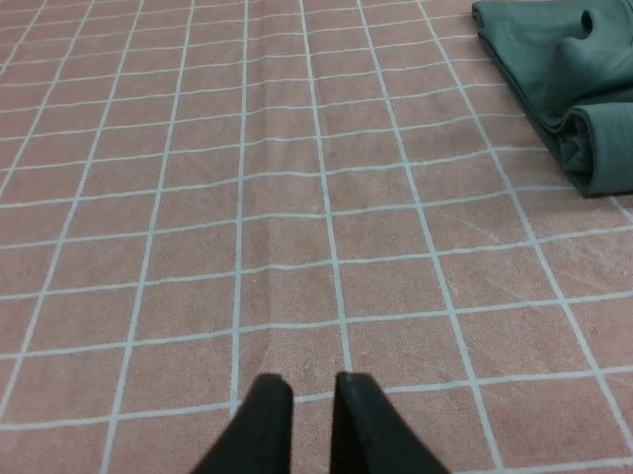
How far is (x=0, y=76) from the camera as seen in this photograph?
1.769ft

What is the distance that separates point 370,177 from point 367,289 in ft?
0.301

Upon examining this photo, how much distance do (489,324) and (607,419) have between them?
0.060 metres

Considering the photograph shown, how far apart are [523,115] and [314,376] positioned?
23.4 cm

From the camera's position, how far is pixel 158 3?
0.633 m

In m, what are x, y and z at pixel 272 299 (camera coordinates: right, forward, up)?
(-0.020, 0.322, -0.029)

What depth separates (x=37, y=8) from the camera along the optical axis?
64.7 centimetres

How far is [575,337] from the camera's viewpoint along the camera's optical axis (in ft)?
0.954

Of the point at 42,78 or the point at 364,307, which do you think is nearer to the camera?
the point at 364,307

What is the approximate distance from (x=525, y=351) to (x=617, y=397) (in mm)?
38

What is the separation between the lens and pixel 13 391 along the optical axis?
29.2 cm

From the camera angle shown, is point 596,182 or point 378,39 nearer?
point 596,182

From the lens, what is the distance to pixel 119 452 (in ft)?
0.866

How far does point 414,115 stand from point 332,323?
0.607 feet

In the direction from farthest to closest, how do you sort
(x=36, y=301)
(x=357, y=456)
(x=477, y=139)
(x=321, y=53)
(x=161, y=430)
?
(x=321, y=53) → (x=477, y=139) → (x=36, y=301) → (x=161, y=430) → (x=357, y=456)

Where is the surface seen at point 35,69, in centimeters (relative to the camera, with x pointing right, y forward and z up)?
(-22.1, 54.4, 13.2)

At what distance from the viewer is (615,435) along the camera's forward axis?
0.254 metres

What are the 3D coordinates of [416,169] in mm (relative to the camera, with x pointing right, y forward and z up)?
(57, 395, 39)

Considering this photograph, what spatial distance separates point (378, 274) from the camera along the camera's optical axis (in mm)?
330

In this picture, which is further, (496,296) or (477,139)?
(477,139)

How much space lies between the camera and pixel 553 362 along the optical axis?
0.281m

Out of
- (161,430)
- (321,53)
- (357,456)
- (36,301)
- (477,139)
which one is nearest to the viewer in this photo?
(357,456)

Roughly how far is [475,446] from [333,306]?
9.1 centimetres
